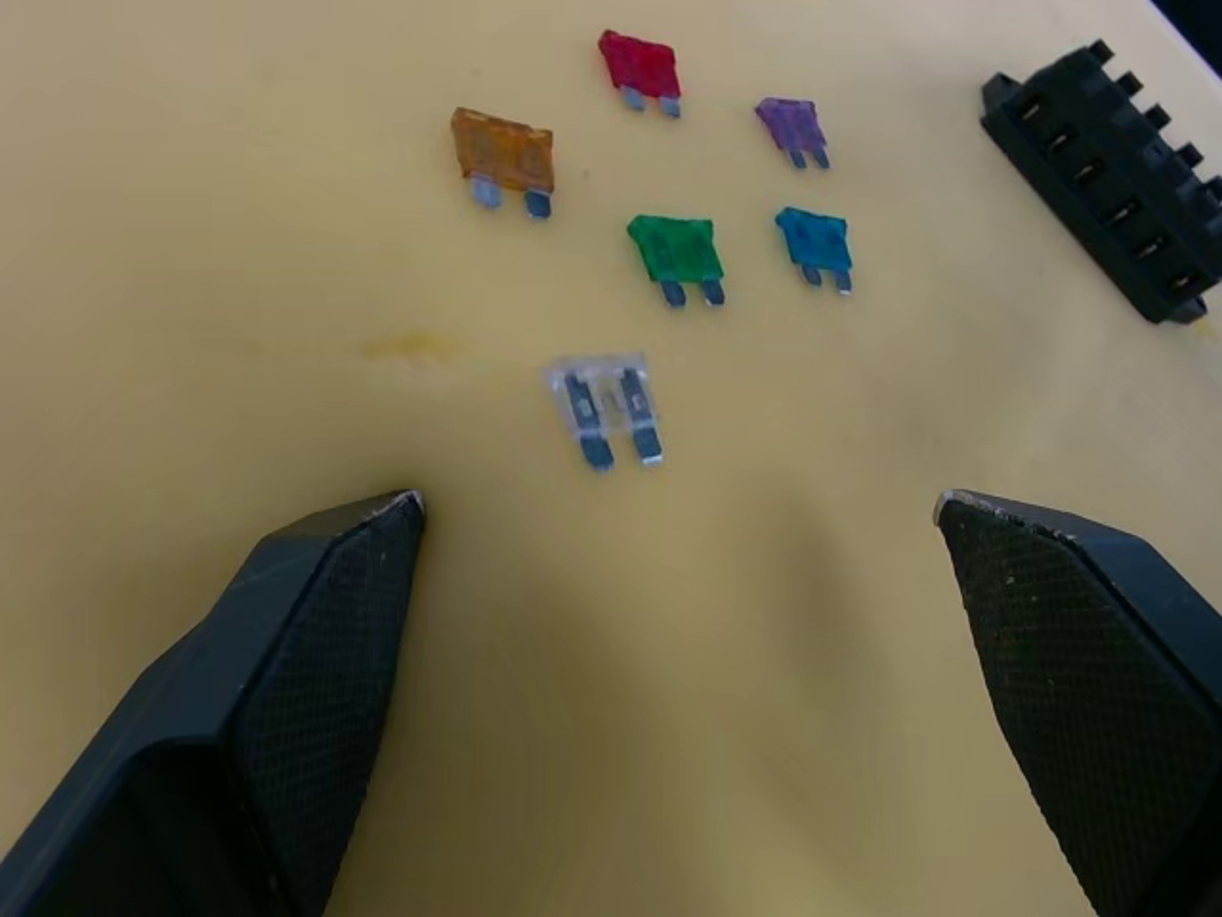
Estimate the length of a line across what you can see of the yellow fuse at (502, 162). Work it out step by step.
Physical size ≈ 1.8 cm
Edge pixels: (457, 153), (553, 174)
Apparent size = √((553 - 457)² + (174 - 153)²) = 98 px
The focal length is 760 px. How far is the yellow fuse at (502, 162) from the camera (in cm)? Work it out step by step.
Depth = focal length × physical size / apparent size = 760 × 1.8 / 98 = 14.0 cm
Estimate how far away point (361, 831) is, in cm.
8.2
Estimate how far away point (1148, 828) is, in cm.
6.2
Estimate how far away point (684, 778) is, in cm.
9.9
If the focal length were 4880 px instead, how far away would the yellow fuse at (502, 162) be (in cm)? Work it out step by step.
Depth = focal length × physical size / apparent size = 4880 × 1.8 / 98 = 89.6 cm
